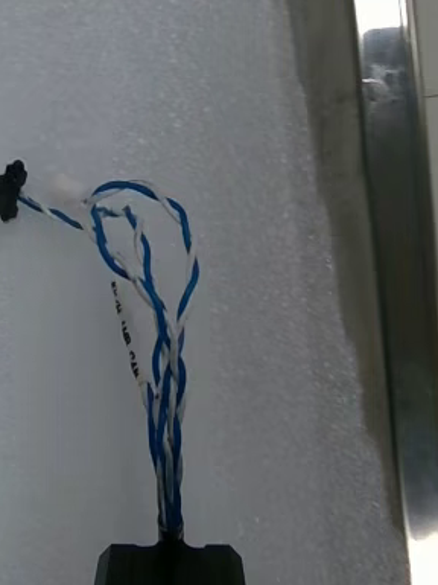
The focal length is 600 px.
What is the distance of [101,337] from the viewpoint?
0.140m

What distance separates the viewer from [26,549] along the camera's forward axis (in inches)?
5.73

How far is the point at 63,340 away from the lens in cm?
13.9

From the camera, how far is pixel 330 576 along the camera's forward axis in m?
0.153

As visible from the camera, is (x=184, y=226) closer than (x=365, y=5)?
No

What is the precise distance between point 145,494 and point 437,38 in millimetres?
128

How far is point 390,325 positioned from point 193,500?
6.4cm

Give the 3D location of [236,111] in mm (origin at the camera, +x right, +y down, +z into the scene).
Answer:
(4, -41, 134)

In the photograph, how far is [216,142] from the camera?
0.443ft

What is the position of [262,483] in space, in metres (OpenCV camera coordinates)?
(0.010, 0.046, 0.148)

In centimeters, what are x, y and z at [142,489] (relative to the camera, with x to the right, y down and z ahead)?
(-1.9, 4.8, 14.6)

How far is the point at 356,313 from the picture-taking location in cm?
14.4

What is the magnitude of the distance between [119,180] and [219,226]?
0.082 ft

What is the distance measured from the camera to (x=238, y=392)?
0.144m

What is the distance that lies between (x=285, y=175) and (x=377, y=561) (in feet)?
0.317

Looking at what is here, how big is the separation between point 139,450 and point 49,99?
0.084 meters

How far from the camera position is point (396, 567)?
15.2 centimetres

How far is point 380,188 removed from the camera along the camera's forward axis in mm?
119

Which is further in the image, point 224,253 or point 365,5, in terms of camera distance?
point 224,253

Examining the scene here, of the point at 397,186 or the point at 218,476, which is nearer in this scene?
the point at 397,186

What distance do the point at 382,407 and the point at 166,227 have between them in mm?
67
